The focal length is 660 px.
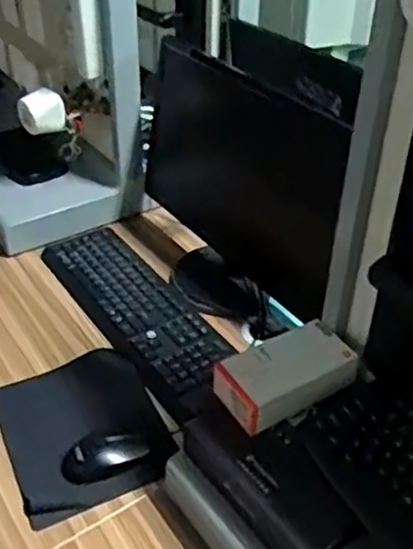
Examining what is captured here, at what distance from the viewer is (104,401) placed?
0.919 metres

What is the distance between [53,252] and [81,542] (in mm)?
585

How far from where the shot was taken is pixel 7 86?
1597 millimetres

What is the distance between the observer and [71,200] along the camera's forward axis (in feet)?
4.133

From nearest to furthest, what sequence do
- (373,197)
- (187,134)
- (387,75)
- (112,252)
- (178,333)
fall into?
(387,75)
(373,197)
(178,333)
(112,252)
(187,134)

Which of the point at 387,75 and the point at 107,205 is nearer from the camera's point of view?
the point at 387,75

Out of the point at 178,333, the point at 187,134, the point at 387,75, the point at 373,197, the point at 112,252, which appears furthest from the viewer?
the point at 187,134

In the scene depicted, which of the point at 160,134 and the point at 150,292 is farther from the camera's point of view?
the point at 160,134

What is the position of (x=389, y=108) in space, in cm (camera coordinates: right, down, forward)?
(18.6, -16.9, 65.5)

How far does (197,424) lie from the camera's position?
2.513 ft

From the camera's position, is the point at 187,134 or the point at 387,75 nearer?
the point at 387,75

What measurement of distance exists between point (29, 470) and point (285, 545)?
334mm

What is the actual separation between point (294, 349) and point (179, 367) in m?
0.235

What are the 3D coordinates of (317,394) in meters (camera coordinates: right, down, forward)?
(0.132, 0.142, 0.785)

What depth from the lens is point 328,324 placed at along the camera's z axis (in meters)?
0.831

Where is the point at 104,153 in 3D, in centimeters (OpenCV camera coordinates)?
(-20.5, -24.3, 131.0)

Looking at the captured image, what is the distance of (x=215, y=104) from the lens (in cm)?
130.2

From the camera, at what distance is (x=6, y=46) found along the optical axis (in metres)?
1.458

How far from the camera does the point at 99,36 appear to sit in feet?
3.809

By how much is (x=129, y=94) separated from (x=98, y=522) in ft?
2.513

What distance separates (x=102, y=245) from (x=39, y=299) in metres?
0.167

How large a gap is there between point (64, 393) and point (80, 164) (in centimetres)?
58.3

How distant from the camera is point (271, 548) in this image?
69.5 cm
